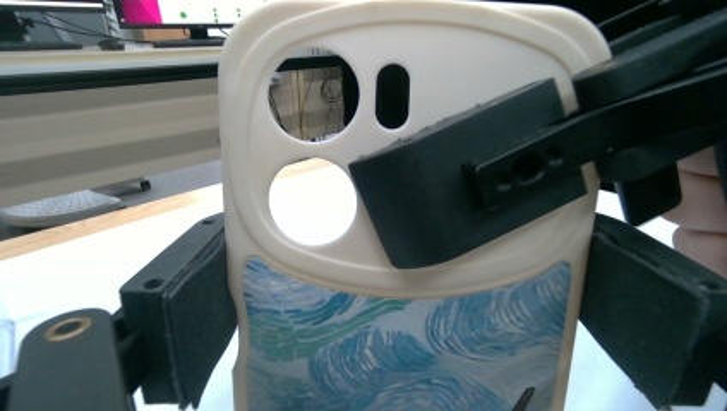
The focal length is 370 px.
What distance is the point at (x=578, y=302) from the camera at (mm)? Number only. 82
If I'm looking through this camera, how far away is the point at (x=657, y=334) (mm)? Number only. 67
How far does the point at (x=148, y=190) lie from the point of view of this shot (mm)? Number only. 2005
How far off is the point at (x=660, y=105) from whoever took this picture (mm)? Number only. 62
